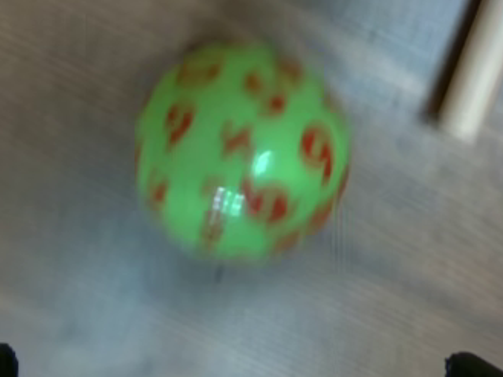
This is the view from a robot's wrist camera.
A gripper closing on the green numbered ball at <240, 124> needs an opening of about 0.058 m.
